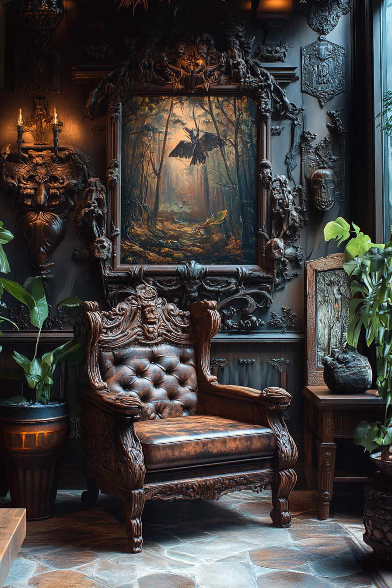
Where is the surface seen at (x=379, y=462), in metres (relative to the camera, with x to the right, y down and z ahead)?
(0.91, 0.84, 2.53)

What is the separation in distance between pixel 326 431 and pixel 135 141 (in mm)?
2531

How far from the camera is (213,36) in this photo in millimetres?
3967

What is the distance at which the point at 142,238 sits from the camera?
3.94 m

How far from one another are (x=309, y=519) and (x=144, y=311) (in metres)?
1.71

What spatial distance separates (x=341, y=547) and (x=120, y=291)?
2.25 metres

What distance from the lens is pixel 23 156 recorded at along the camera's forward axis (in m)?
3.90

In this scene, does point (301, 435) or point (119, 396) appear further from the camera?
point (301, 435)

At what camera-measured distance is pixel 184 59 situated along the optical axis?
3943mm

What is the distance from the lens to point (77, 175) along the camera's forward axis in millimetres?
3938

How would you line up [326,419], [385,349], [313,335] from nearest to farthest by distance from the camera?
[385,349], [326,419], [313,335]

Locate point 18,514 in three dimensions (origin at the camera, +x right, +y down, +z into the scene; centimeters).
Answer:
(-69, 86, 199)

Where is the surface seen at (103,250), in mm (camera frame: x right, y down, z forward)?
(-691, -323, 3828)

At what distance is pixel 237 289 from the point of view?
3.94 metres

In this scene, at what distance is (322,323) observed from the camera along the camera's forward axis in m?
3.87

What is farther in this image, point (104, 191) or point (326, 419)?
point (104, 191)

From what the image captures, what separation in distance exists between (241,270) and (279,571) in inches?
82.4

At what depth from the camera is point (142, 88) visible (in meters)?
3.93

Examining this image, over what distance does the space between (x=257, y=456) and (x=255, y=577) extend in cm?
73

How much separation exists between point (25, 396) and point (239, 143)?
2541 mm

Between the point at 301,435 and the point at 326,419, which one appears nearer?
the point at 326,419

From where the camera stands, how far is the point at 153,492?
8.97 ft

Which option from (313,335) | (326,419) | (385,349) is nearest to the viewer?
(385,349)
